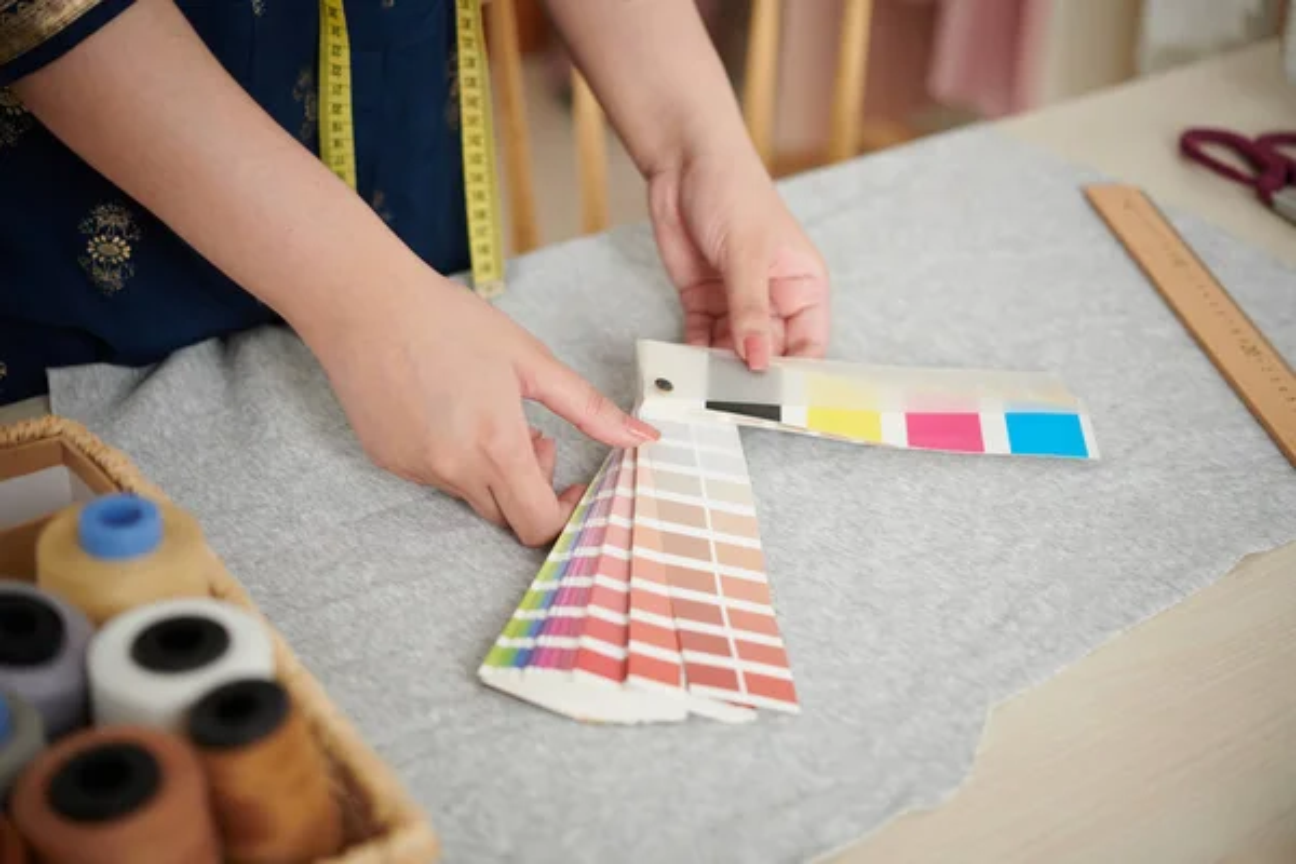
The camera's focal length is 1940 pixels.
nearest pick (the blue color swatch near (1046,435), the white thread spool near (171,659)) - the white thread spool
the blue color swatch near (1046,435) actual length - 4 centimeters
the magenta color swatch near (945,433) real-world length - 4 centimeters
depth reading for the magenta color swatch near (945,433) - 95 centimeters
